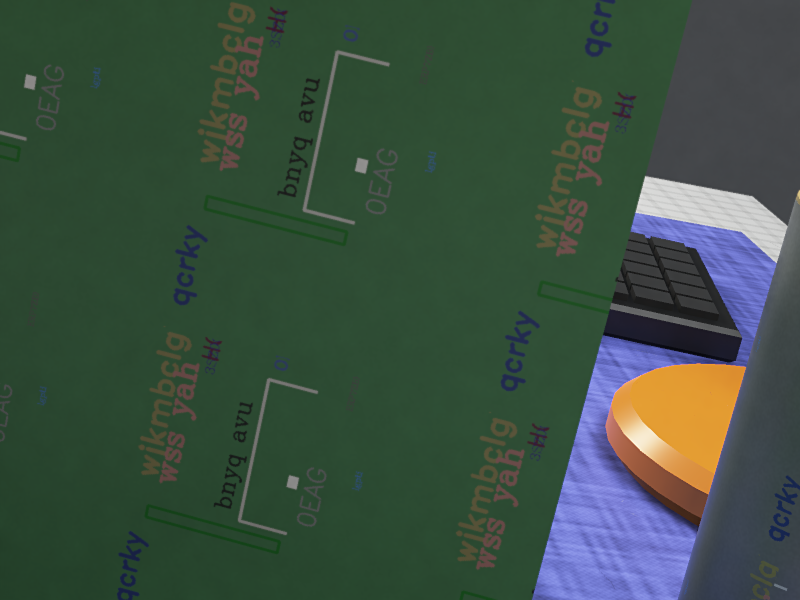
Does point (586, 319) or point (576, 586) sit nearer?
point (586, 319)

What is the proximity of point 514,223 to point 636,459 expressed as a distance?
0.987ft

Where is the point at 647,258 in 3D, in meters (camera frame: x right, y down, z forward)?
(0.110, -0.018, 0.774)

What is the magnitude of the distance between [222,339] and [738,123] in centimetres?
322.9

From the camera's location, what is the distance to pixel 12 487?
290 millimetres

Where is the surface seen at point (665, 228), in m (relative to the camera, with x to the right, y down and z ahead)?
(0.139, -0.037, 0.916)

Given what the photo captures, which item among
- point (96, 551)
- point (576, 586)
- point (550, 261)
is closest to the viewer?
point (550, 261)

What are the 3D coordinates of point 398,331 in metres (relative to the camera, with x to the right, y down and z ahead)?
(0.000, 0.005, 0.272)

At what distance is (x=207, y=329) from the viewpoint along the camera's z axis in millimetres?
277

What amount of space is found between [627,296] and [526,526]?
0.441 m

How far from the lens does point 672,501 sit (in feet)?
1.765

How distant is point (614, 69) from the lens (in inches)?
10.08

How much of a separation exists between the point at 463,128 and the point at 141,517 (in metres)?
0.085

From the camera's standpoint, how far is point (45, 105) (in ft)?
0.891

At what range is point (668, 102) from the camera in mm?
3465

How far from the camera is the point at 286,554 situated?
0.285 m

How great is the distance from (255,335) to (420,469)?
3.4cm

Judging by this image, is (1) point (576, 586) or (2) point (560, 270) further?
(1) point (576, 586)

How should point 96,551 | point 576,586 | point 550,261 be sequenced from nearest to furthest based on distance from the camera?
point 550,261 < point 96,551 < point 576,586

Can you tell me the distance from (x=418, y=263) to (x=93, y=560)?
0.076 meters

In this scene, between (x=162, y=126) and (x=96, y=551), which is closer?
(x=162, y=126)

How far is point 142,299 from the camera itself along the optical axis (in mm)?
277

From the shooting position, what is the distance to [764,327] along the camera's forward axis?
0.386 m
